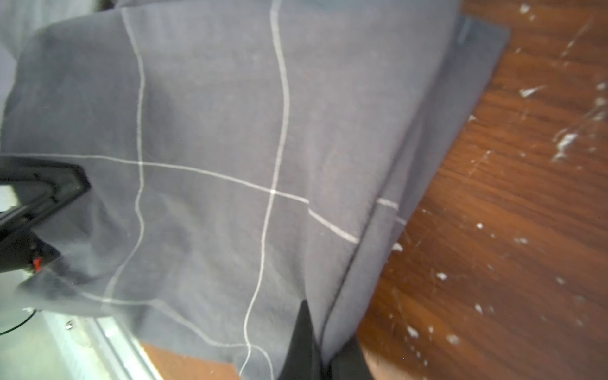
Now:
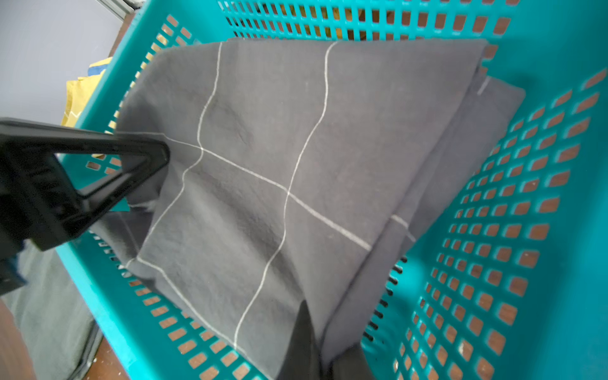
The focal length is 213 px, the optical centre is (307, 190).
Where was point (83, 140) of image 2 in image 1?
moved
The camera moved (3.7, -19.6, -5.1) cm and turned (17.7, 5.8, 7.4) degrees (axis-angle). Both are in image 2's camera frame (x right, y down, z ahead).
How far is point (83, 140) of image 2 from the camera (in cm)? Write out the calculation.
Same point in image 1: it moved, so can't triangulate
Depth ≈ 13.9 cm
